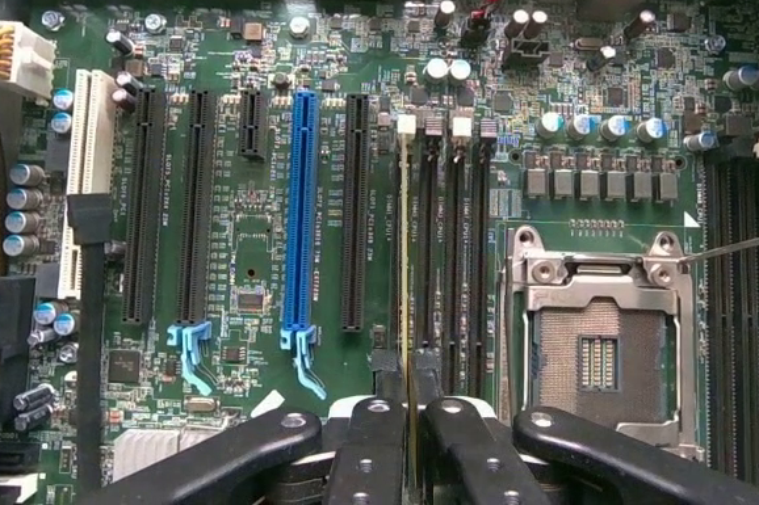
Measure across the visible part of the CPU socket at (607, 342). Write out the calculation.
True span ≈ 6.8 cm
Edges: (522, 347), (695, 338)
Span in pixels = √((695 - 522)² + (347 - 338)²) = 173 px
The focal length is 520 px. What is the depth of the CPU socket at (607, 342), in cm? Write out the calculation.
Depth = focal length · true span / span in pixels = 520 · 6.8 / 173 = 20.4 cm
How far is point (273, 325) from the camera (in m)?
0.200
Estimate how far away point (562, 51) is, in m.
0.211
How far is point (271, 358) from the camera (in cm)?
19.9
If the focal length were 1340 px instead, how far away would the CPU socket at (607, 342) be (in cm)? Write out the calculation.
Depth = focal length · true span / span in pixels = 1340 · 6.8 / 173 = 52.7 cm
